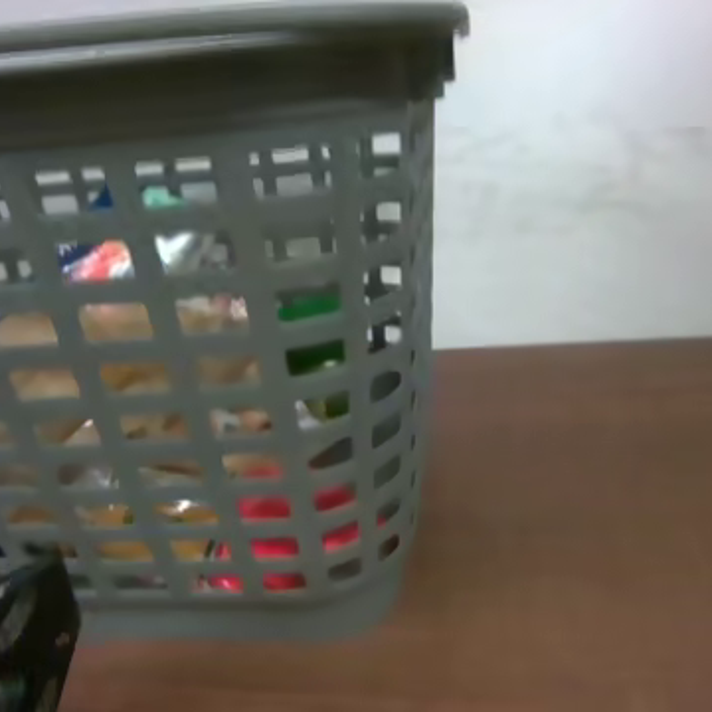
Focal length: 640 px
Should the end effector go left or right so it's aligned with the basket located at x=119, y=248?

left

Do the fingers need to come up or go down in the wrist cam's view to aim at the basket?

up

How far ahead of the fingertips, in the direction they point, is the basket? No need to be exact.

6 inches

